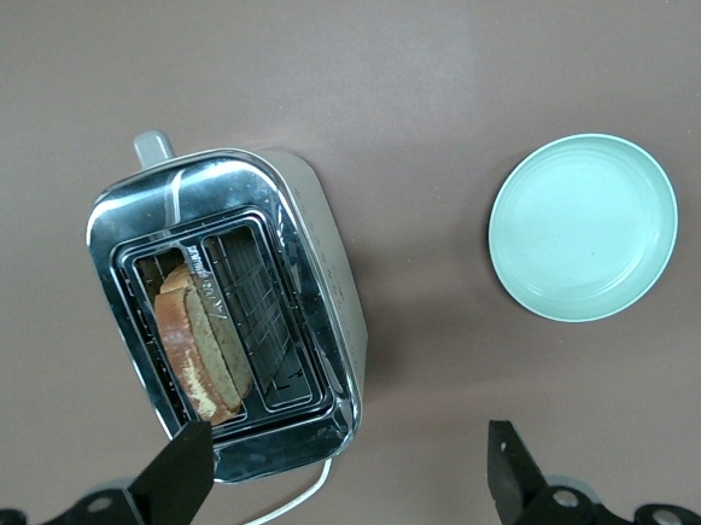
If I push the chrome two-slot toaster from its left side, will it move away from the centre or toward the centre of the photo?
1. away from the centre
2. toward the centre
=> 2.
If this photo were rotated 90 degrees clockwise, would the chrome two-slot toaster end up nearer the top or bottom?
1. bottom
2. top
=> 2.
